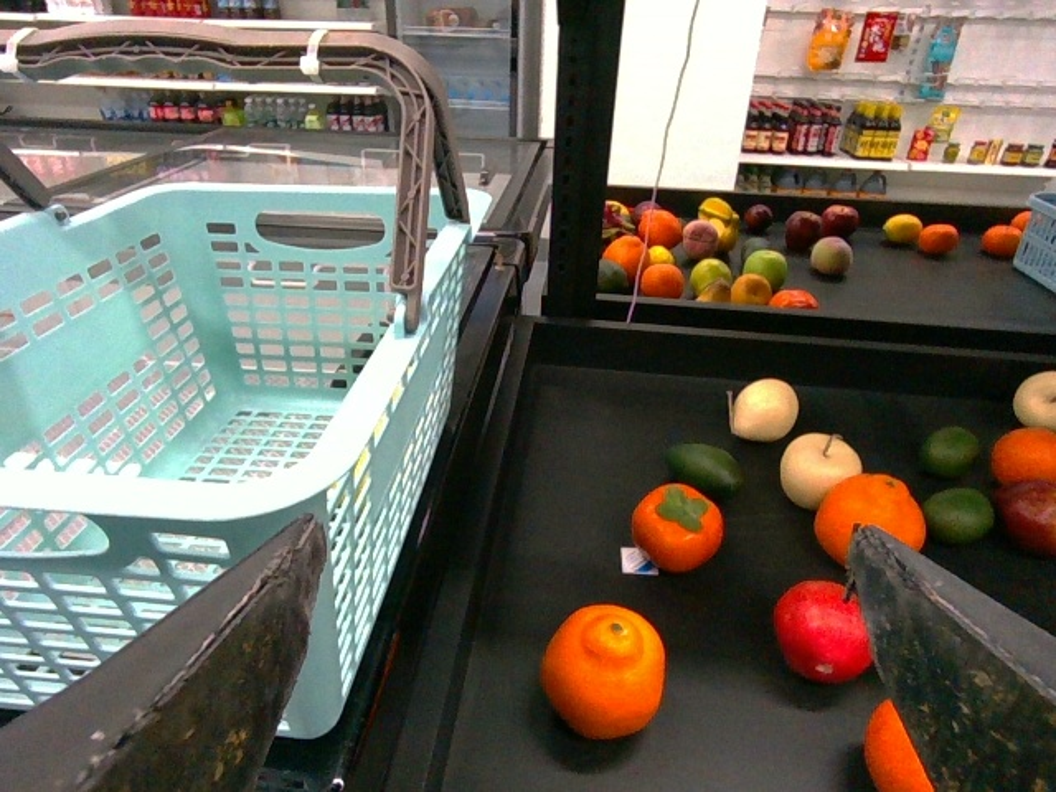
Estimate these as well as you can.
Operator: How far should the jaws open to grab the orange at [603, 660]?
(A) 0.2 ft
(B) 0.3 ft
Robot: (B)
Operator: Which is at a greater distance from the camera, the lemon at [903, 230] or the orange at [603, 660]?
(A) the orange
(B) the lemon
Robot: (B)
Operator: Give the 3D distance separating the orange at [603, 660] and the lemon at [903, 230].
(A) 2.3 ft
(B) 3.3 ft
(C) 4.8 ft
Robot: (C)
